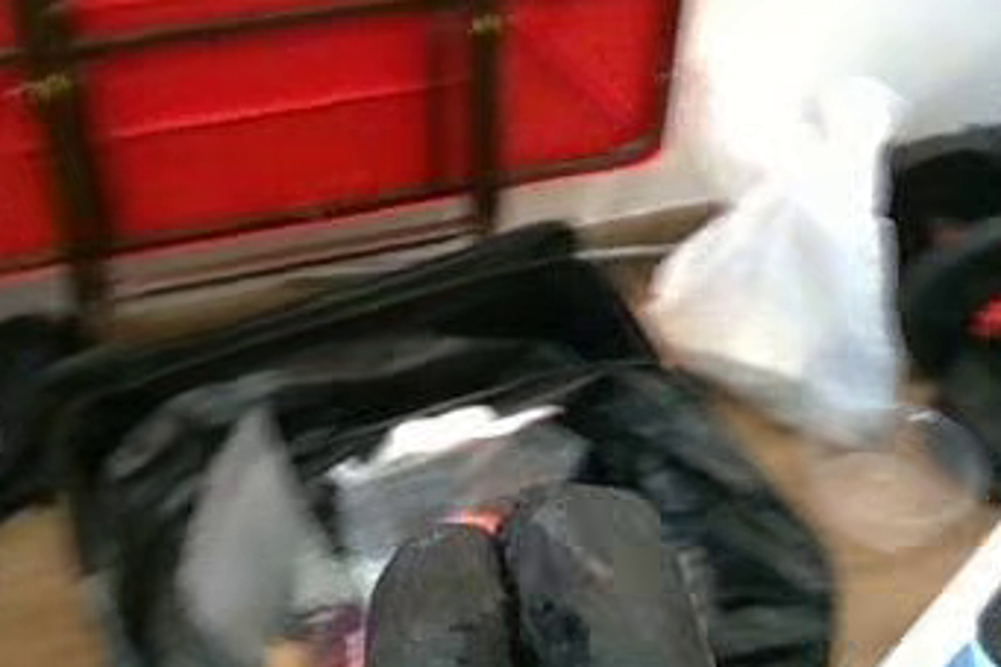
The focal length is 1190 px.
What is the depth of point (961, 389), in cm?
118.8
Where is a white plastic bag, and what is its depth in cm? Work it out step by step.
Position in the image: (808, 257)
Opposite edges: (757, 408), (849, 76)
Span in pixels = sqrt((849 - 757)^2 + (408 - 76)^2) = 345 px
Physical span: about 34.6 cm
Depth = focal length * physical span / span in pixels = 1190 * 34.6 / 345 = 119.3 cm
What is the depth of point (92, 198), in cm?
105.6
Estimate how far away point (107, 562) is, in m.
0.783
